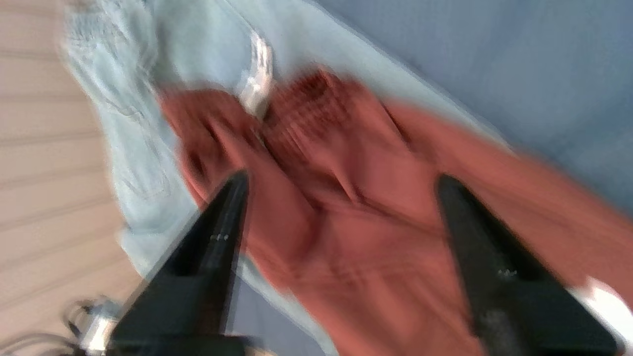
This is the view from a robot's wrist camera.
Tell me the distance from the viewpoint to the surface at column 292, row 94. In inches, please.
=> 12.2
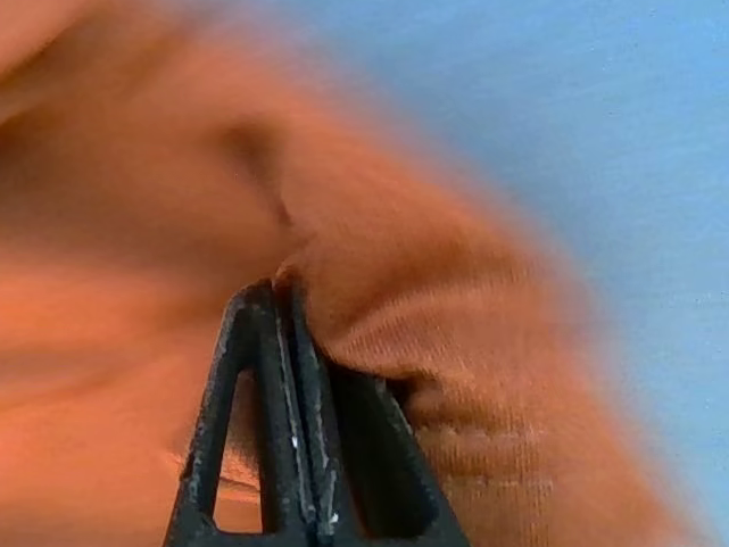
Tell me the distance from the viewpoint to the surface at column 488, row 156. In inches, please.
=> 5.5
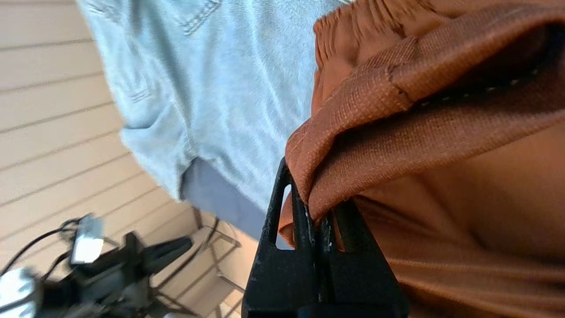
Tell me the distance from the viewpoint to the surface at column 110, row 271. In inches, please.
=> 14.9
